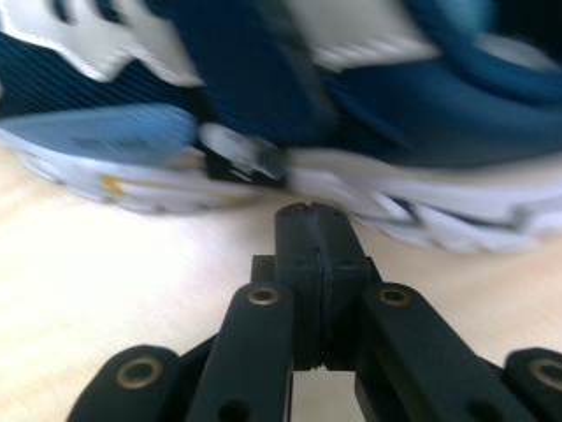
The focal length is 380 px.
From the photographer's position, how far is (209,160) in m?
0.10

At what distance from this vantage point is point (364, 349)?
0.238ft

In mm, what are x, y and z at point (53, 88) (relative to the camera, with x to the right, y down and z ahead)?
(-55, -30, 91)

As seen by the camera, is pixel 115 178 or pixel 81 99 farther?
pixel 115 178

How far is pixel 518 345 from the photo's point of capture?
127mm

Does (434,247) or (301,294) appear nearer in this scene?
(301,294)

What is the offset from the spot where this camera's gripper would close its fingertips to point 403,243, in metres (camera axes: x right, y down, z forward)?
(0.035, 0.004, 0.018)

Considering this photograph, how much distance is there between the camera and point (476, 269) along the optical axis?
0.13m

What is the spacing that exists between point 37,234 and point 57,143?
0.04 m

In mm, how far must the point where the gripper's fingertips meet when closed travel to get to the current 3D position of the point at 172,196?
43

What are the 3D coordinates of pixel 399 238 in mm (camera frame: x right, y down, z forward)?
(40, 9, 131)

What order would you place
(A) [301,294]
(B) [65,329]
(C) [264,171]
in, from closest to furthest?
(A) [301,294]
(C) [264,171]
(B) [65,329]

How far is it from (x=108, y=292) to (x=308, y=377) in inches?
2.81

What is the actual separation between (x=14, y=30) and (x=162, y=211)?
2.55 inches

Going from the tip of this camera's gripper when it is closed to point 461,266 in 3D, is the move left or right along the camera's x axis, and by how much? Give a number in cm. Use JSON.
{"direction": "right", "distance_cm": 5.5}

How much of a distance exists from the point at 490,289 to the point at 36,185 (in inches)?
6.36

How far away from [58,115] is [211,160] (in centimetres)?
4.0

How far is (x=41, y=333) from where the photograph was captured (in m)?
0.12

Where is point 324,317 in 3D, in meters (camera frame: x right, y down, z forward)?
(0.009, 0.022, 0.079)

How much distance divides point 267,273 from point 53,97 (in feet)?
0.22

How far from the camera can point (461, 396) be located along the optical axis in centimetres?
5.0

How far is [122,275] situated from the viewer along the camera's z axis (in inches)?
4.98

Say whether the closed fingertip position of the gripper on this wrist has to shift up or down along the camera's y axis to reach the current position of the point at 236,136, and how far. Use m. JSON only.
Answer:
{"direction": "up", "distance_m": 0.026}

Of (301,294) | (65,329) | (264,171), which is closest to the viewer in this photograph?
(301,294)

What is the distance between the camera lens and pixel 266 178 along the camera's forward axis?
0.10 metres

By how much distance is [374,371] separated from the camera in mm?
71

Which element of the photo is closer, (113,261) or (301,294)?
(301,294)
